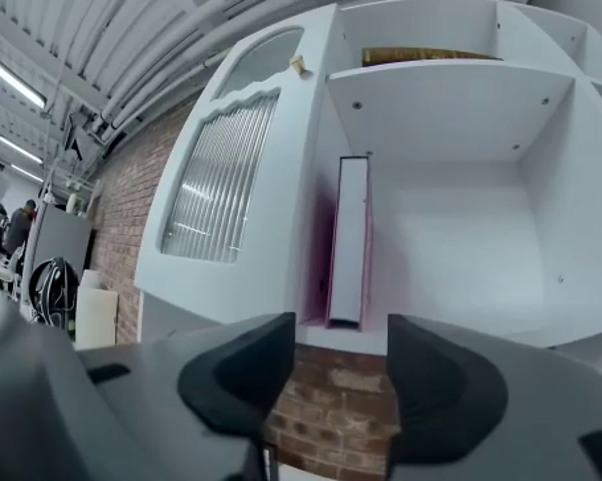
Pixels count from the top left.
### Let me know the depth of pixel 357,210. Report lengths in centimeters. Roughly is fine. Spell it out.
seventeen centimetres

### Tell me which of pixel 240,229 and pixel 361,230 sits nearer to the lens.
pixel 361,230

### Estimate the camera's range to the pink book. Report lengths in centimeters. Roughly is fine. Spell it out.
seventeen centimetres

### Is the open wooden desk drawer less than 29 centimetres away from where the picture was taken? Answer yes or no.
no open wooden desk drawer visible

